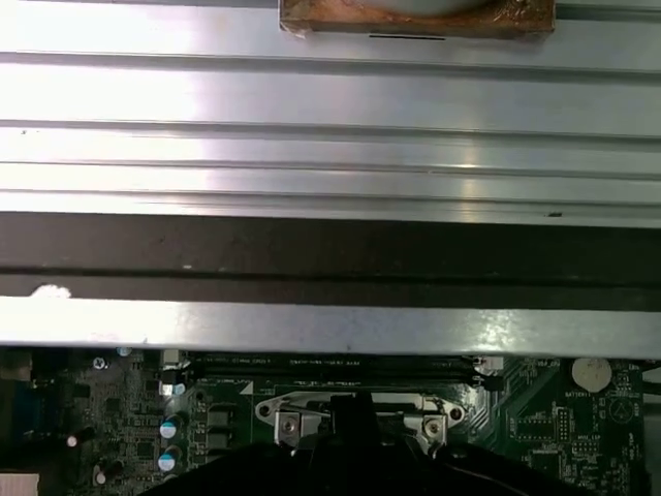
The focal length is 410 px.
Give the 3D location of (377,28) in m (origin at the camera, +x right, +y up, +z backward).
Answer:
(0.028, 0.129, -0.235)

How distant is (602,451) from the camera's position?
20.2cm

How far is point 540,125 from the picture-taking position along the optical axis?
0.794 feet

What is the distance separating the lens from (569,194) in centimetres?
24.5

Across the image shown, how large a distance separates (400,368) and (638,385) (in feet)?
0.405

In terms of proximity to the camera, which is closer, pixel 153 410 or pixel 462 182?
pixel 153 410

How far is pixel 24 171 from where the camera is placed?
23.8 centimetres

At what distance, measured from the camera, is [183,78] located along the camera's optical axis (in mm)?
237

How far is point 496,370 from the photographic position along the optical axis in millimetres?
188

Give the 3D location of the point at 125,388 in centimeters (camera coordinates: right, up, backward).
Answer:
(-10.0, -6.7, -20.0)

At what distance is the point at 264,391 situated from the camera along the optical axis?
0.659 feet

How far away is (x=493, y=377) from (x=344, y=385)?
0.228ft

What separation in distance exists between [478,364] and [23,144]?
0.279 m

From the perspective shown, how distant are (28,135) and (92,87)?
47 millimetres

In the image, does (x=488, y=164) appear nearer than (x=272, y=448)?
No

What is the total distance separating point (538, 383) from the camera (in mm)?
204

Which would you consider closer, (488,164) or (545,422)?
(545,422)

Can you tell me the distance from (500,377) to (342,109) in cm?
16.6

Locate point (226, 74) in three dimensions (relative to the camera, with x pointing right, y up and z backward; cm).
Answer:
(-5.9, 10.3, -23.7)

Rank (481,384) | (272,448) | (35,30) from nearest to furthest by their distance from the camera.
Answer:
1. (272,448)
2. (481,384)
3. (35,30)

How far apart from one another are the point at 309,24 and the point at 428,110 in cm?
8.4

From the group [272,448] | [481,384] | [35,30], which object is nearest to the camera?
[272,448]

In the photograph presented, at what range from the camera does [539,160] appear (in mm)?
244
